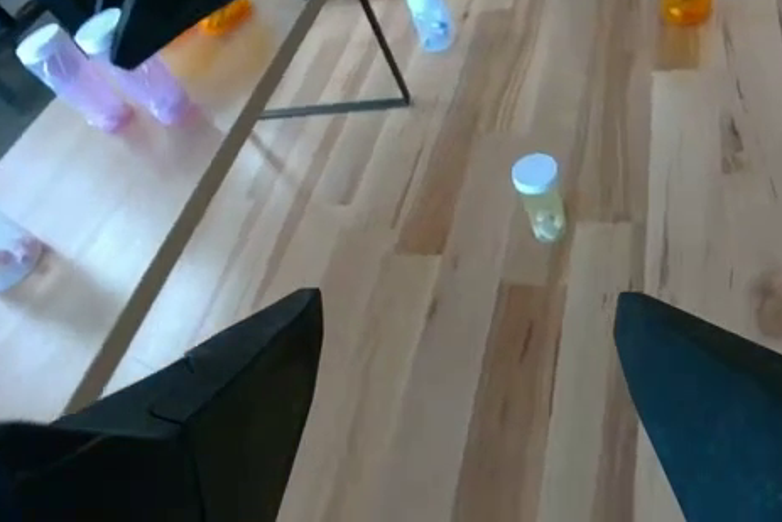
To point straight at the pink bottle located at (46, 51), the robot's hand shifts in its camera picture up.
Aligning the TCP with the small white-capped bottle located at (534, 173) requires a shift to the right.
I need to move sideways to line up with the pink bottle located at (46, 51), and the move is 22.3 cm to the left.
Looking down the gripper's axis, the fingertips are behind the small white-capped bottle located at (534, 173) by 21.4 cm.
The remaining forward travel before the fingers are even with the pink bottle located at (46, 51) is 21.5 cm.
